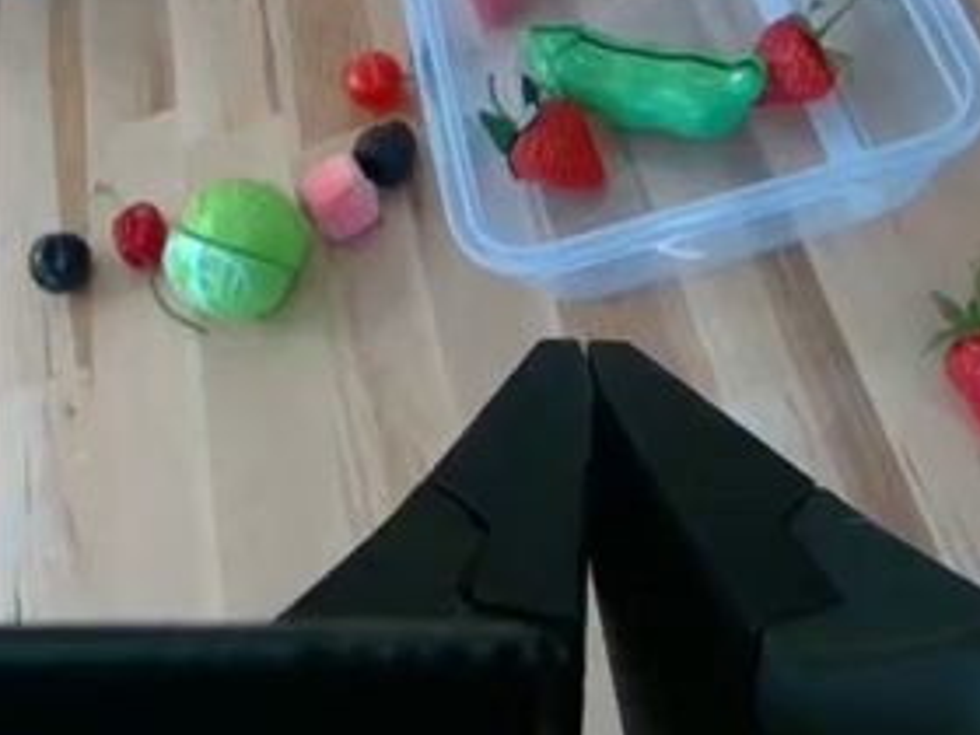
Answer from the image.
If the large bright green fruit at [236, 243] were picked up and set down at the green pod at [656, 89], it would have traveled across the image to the right.
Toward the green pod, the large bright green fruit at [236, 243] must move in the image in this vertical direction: up.
